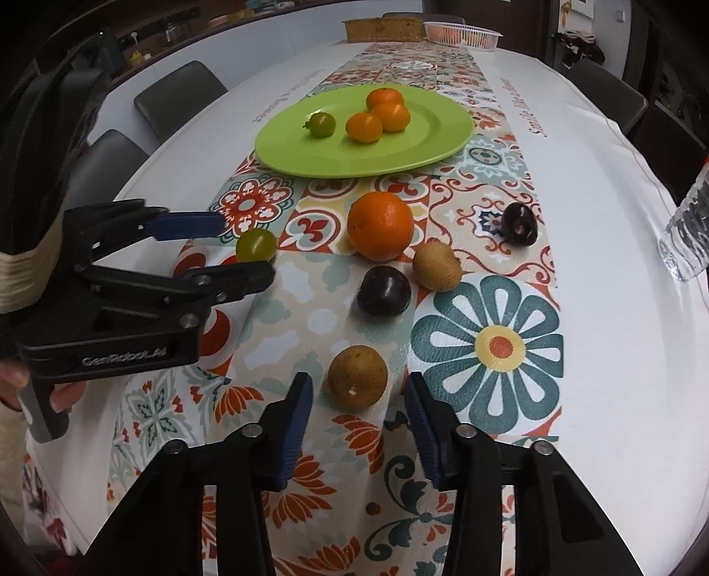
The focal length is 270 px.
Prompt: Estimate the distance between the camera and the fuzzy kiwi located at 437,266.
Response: 5.3 inches

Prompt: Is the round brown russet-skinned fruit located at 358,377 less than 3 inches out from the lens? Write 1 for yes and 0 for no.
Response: 0

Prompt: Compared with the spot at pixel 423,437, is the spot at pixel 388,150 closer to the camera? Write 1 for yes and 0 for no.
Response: 0

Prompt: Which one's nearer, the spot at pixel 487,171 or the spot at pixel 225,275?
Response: the spot at pixel 225,275

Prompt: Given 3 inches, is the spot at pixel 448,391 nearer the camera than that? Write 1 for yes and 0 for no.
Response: 0

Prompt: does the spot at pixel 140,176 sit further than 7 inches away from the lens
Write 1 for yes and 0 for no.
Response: 1

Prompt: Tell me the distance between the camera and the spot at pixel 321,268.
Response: 6.7 inches

